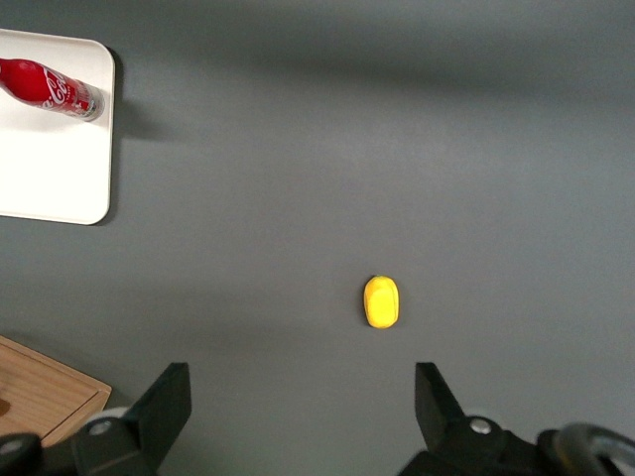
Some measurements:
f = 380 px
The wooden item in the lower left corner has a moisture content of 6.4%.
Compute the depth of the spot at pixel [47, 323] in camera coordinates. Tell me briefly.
Maybe 23.4 inches.
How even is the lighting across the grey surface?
It is uneven, with soft darker bands and shadows across the surface.
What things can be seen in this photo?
A red bottle on a cream-white tray, a small yellow object, part of a wooden item, and black gripper parts on a grey surface.
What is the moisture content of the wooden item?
6.4%
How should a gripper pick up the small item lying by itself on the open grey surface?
Close the jaws gently on its two long sides and lift it straight up.
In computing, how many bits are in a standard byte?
Eight bits
